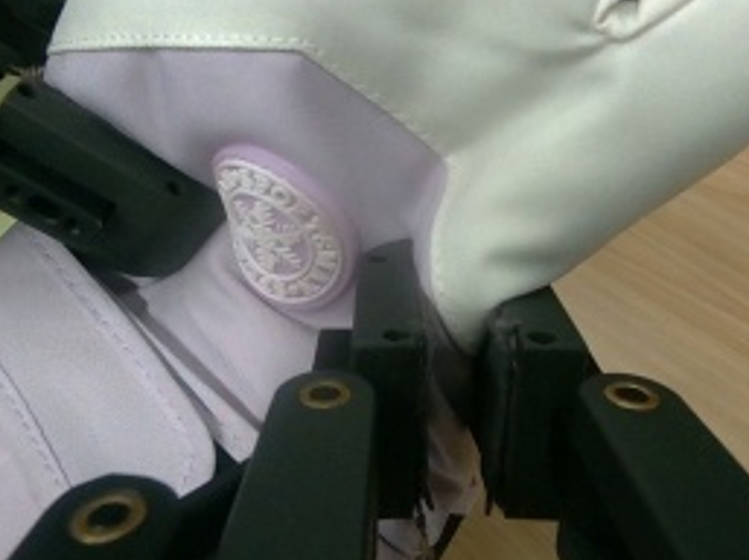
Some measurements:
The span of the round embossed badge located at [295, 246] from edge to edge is 0.6 inches.
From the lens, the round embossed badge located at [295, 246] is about 3.8 inches away.
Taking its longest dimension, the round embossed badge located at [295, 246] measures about 0.9 inches.
